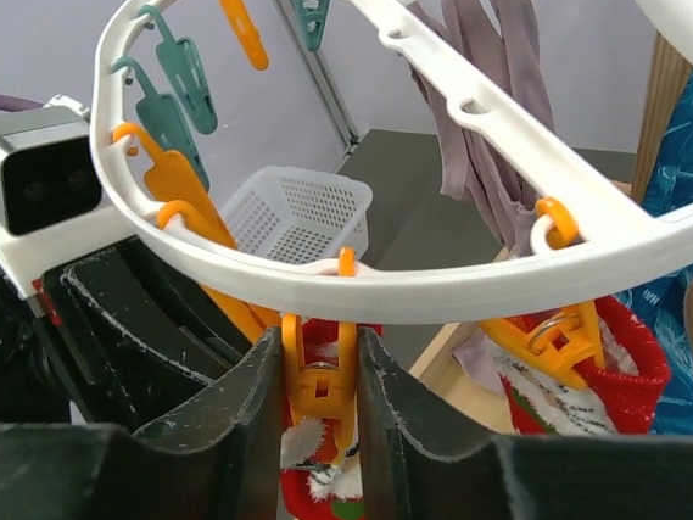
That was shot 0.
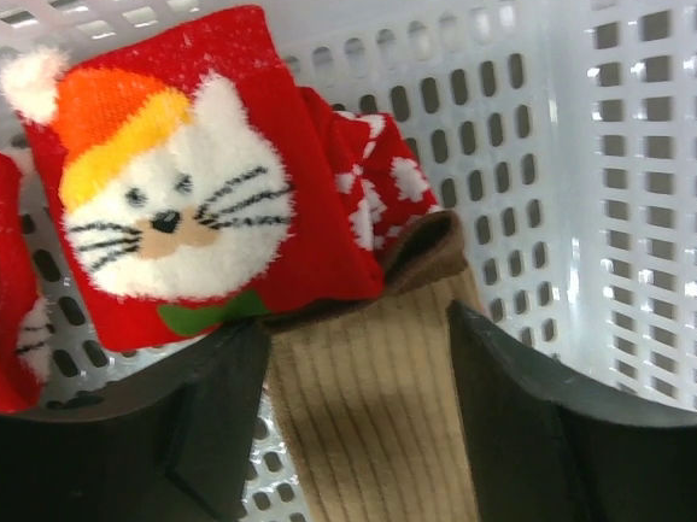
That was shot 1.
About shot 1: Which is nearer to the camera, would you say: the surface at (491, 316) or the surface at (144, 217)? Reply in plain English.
The surface at (144, 217) sits closer.
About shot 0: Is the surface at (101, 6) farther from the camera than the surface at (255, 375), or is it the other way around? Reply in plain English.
My answer is the surface at (101, 6).
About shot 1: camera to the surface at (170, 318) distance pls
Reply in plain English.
That's 0.124 m.
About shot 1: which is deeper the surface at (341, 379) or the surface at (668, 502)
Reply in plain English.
the surface at (341, 379)
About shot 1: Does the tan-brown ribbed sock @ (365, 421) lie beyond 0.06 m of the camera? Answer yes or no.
yes
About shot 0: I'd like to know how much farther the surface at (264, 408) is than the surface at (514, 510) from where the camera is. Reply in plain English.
Roughly 0.056 m farther from the camera.
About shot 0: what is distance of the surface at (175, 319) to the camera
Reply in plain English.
Maybe 0.202 m.
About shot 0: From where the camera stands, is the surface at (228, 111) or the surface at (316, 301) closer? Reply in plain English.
The surface at (316, 301) is closer to the camera.
